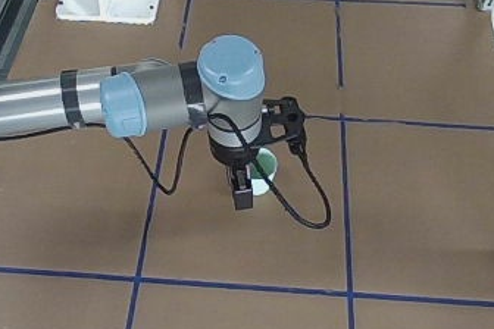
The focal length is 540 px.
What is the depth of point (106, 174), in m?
1.153
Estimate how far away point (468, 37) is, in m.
1.390
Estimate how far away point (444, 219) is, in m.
1.094
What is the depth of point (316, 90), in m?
1.286
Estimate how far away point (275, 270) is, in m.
1.031
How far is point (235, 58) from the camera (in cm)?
61.1
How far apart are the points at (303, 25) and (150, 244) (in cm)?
69.0
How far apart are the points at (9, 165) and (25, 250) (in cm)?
20.7
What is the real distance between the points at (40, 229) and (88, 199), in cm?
11.0
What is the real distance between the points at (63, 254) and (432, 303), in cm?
70.1
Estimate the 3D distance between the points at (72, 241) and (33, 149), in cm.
25.0
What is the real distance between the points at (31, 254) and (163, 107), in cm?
59.5
